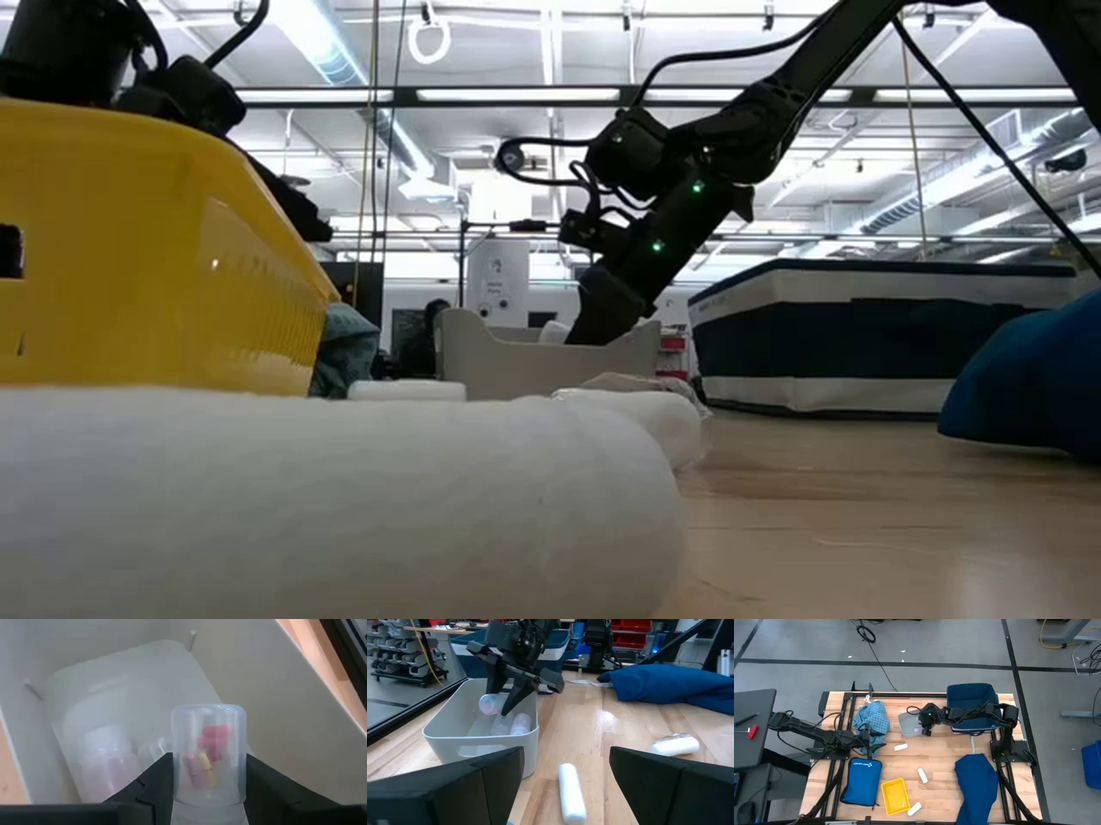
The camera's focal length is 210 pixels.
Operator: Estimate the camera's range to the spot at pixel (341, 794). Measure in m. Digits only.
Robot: 0.102
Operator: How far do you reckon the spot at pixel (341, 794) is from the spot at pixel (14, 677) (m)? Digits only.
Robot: 0.185
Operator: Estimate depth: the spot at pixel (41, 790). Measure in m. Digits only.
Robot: 0.097
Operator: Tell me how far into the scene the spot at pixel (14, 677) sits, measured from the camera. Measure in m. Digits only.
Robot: 0.122
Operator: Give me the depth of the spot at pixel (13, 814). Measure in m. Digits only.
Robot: 0.035
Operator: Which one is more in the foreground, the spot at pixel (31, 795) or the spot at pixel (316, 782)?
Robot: spot at pixel (31, 795)
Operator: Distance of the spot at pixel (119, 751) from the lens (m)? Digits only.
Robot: 0.130
